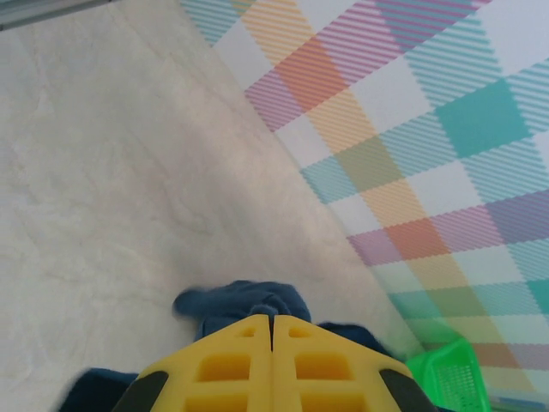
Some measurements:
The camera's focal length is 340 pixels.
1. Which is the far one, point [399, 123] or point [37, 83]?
Point [399, 123], it's more distant.
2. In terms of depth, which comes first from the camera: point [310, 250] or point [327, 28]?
It looks like point [327, 28] is nearer.
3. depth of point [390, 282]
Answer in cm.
Approximately 72.3 cm.
